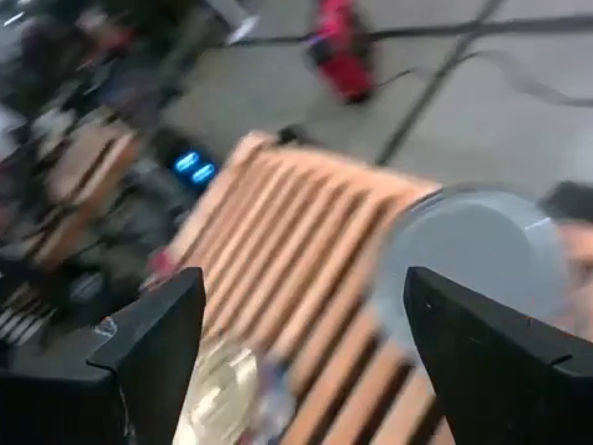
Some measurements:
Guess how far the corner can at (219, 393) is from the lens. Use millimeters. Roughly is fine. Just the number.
271
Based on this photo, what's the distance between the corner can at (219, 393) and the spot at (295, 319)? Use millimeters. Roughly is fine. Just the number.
78
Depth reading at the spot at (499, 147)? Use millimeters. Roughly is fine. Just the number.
1407
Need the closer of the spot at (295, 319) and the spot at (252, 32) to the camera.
spot at (295, 319)
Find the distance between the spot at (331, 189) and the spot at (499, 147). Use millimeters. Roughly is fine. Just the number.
1261
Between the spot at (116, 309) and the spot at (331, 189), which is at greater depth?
spot at (116, 309)
